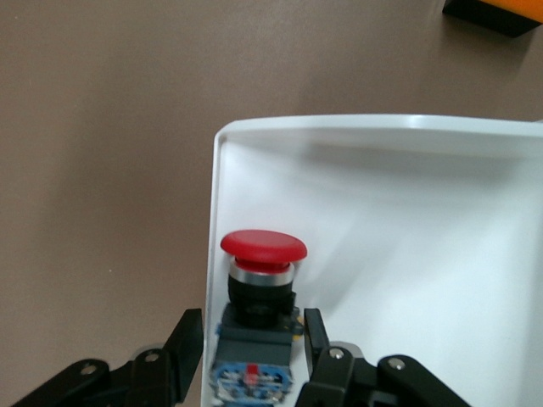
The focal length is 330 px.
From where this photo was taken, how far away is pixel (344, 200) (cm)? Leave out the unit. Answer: 16.8
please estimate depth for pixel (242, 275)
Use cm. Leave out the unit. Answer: 14.0
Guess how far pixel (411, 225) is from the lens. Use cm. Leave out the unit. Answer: 17.4
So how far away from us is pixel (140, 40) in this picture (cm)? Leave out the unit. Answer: 29.5
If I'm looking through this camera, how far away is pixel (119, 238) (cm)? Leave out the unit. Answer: 31.2
